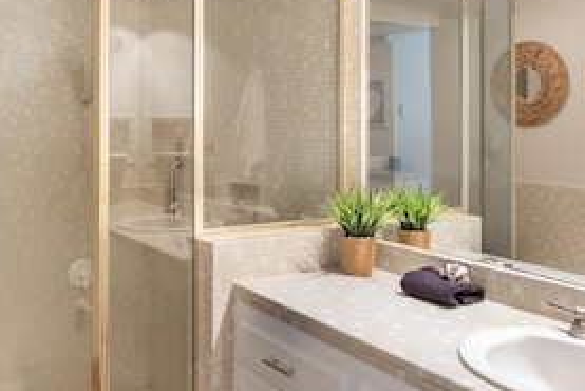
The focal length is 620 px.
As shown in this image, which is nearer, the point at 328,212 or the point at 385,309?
the point at 385,309

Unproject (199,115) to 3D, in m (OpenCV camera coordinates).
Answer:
(-0.33, -0.28, 2.13)

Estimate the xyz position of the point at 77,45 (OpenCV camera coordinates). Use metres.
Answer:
(-0.72, -0.50, 1.94)

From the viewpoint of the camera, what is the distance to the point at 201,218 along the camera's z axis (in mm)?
2171

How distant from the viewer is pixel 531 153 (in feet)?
6.30

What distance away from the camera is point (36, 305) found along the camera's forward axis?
2126 mm

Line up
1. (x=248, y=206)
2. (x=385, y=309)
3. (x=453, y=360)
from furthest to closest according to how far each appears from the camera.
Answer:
(x=248, y=206)
(x=385, y=309)
(x=453, y=360)

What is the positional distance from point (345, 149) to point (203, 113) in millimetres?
629

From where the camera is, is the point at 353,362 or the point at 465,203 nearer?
the point at 353,362

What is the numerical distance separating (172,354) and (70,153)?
77 centimetres

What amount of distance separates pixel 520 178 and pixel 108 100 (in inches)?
50.2

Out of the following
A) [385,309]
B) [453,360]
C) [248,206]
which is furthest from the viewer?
[248,206]

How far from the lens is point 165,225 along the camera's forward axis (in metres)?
2.14

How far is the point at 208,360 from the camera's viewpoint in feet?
7.02

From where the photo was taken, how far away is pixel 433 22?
224 centimetres

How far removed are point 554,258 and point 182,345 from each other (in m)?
1.18

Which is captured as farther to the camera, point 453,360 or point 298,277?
point 298,277

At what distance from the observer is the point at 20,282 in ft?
6.96

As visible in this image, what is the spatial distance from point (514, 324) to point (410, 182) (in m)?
0.67

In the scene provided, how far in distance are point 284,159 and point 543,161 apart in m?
0.88

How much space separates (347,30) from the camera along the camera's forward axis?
243cm

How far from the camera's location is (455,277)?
2.06m

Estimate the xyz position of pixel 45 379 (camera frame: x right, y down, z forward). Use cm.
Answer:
(-87, 64, 215)
